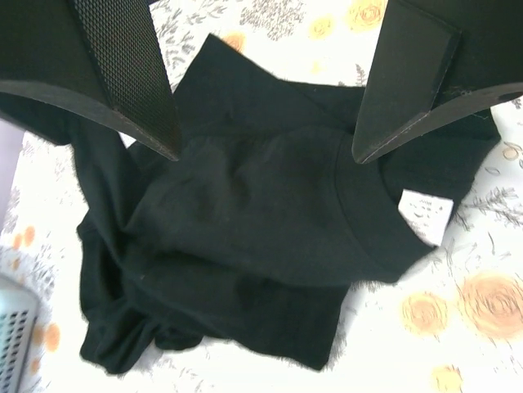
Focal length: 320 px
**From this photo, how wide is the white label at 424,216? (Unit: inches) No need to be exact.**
1

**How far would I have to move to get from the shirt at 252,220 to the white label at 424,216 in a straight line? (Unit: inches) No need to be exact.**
4

